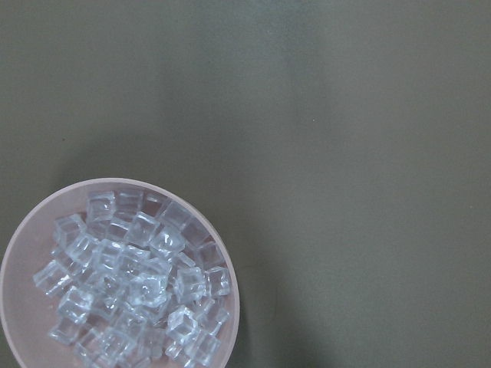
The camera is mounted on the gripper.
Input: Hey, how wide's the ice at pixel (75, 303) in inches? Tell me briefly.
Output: Something like 1.1 inches.
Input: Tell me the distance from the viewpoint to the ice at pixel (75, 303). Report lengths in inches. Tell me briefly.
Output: It's roughly 12.8 inches from the lens.
